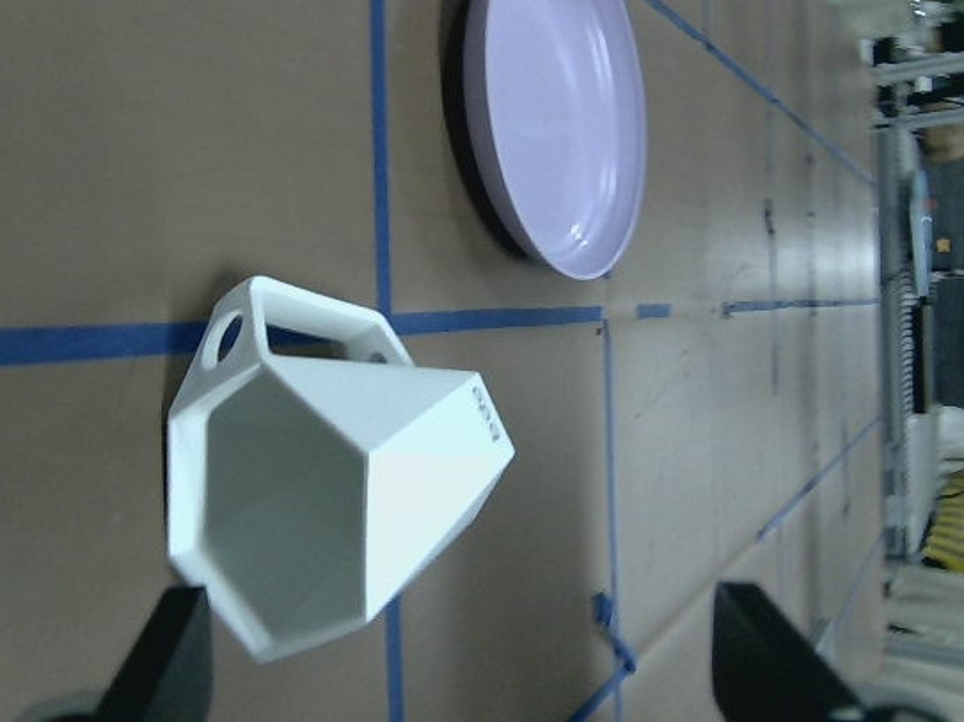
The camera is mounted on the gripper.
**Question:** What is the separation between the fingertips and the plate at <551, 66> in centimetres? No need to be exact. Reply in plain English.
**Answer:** Approximately 37 cm.

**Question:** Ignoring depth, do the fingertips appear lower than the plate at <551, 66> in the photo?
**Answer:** Yes.

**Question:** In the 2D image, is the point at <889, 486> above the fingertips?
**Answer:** Yes.

